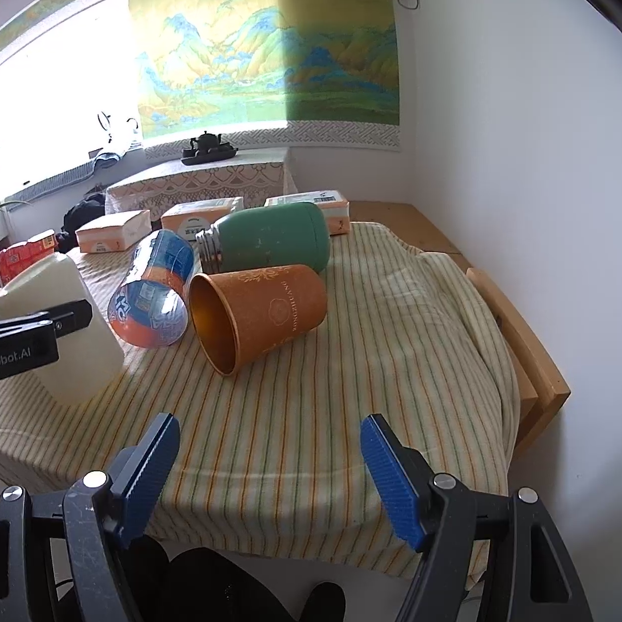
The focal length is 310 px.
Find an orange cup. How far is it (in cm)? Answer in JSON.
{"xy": [243, 312], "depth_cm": 18.4}
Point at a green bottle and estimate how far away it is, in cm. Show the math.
Location: (291, 233)
Edge pixels: (196, 238), (328, 237)
Apparent size = √((328 − 196)² + (238 − 237)²) = 132 px
Real size ≈ 12.7 cm
Depth = focal length × real size / apparent size = 310 × 12.7 / 132 = 29.8 cm
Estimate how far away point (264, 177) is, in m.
0.96
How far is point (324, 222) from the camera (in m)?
0.28
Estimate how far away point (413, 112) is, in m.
1.24
